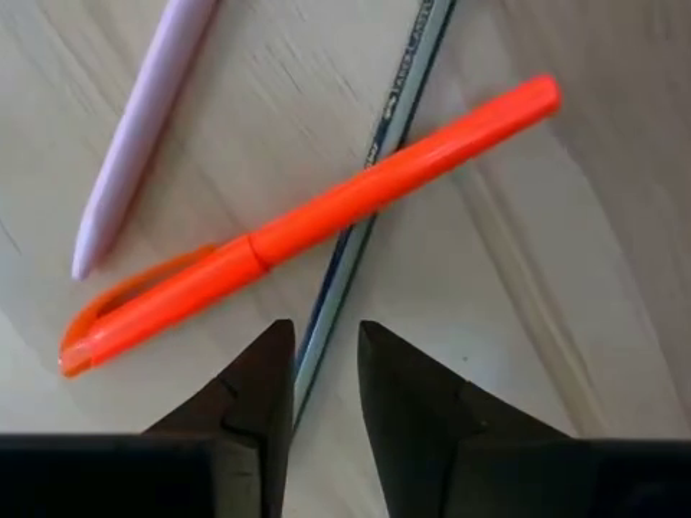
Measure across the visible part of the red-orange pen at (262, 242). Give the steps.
True span: about 13.6 cm
Edge pixels: (62, 351), (554, 84)
Span in pixels = sqrt((554 - 62)^2 + (351 - 84)^2) = 560 px
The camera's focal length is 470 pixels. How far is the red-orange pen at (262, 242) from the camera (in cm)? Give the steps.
Distance from the camera = focal length * true span / span in pixels = 470 * 13.6 / 560 = 11.4 cm
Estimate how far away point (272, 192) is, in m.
0.123
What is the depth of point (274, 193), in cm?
12.3
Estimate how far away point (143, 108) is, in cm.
11.5
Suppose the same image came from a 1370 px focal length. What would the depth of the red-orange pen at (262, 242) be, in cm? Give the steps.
Distance from the camera = focal length * true span / span in pixels = 1370 * 13.6 / 560 = 33.3 cm
